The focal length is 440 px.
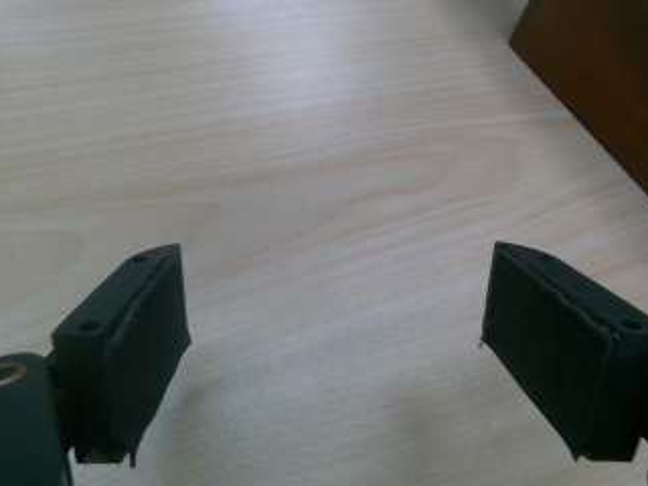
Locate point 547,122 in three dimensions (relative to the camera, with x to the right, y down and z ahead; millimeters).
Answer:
(97, -53, 198)

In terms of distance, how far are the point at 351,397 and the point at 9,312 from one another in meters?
0.100

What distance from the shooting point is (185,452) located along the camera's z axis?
10.8 cm

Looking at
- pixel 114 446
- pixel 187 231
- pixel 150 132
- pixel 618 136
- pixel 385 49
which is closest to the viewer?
pixel 114 446

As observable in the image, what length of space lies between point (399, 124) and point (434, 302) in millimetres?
80

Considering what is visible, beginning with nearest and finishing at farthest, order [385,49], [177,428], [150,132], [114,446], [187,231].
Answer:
[114,446] → [177,428] → [187,231] → [150,132] → [385,49]

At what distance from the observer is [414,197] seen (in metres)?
0.163

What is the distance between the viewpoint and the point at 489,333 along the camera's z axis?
0.320ft

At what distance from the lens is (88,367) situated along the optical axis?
0.201ft

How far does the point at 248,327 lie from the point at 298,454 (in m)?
0.037

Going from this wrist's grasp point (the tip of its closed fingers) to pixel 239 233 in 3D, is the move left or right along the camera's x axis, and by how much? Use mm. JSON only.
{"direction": "left", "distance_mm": 30}

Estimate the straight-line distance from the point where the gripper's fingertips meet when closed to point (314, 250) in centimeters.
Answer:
3.2

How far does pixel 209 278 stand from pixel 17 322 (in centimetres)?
5.5

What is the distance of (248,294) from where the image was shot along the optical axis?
133 mm

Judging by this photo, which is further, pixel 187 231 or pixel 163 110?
pixel 163 110

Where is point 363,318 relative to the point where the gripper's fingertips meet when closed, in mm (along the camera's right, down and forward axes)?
(10, 16, 21)

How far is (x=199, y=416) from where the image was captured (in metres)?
0.113

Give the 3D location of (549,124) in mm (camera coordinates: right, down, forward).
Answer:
(97, -51, 197)

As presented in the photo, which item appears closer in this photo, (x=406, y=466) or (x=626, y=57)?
(x=406, y=466)

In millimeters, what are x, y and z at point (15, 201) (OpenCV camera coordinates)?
(-102, -14, 138)

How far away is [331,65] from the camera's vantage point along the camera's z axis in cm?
19.8

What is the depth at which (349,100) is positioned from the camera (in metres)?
0.188

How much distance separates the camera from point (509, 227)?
16.2 centimetres

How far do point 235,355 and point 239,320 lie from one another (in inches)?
0.41

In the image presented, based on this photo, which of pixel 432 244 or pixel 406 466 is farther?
pixel 432 244

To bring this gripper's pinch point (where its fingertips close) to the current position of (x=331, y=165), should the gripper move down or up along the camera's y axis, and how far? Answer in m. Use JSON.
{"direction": "up", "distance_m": 0.037}

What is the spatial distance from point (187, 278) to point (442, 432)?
0.085 meters
